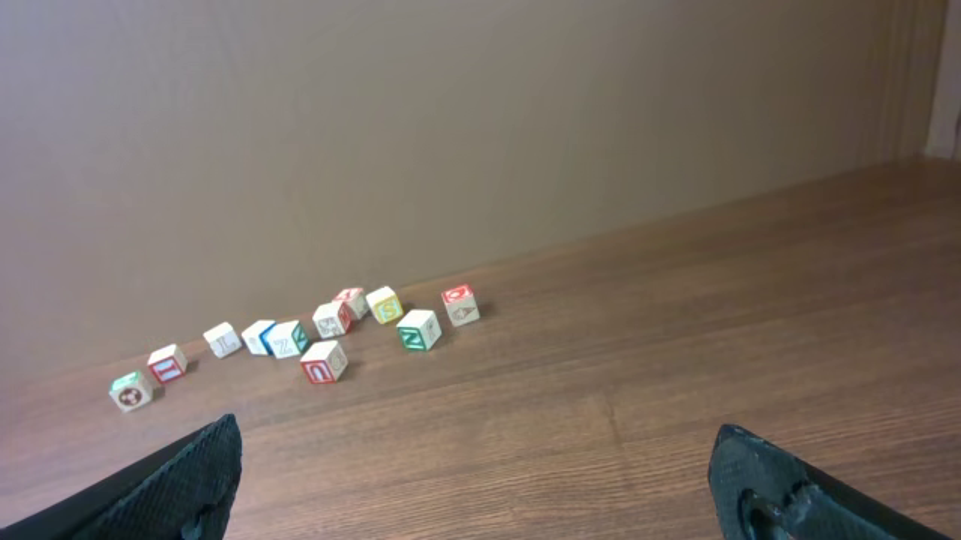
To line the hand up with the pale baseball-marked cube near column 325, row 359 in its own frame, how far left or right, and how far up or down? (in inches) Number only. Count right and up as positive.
[-5.8, -8.0]
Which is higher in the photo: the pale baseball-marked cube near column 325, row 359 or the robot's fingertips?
the pale baseball-marked cube near column 325, row 359
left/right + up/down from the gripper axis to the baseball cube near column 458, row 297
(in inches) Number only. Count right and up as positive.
[-0.8, -6.5]
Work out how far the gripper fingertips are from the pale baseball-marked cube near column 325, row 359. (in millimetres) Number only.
404
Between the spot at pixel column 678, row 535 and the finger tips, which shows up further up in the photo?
the finger tips
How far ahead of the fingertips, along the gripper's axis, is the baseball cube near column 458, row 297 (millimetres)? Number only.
372
